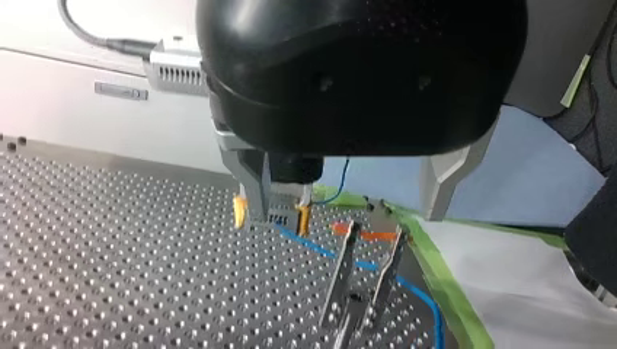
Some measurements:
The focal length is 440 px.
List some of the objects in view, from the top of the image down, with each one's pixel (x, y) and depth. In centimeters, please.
- green tape: [569, 95]; 107.3 cm
- green tape: [320, 192]; 67.5 cm
- green tape: [553, 240]; 76.6 cm
- metal clamp: [377, 306]; 22.6 cm
- metal clamp: [332, 313]; 22.5 cm
- green tape: [469, 330]; 44.0 cm

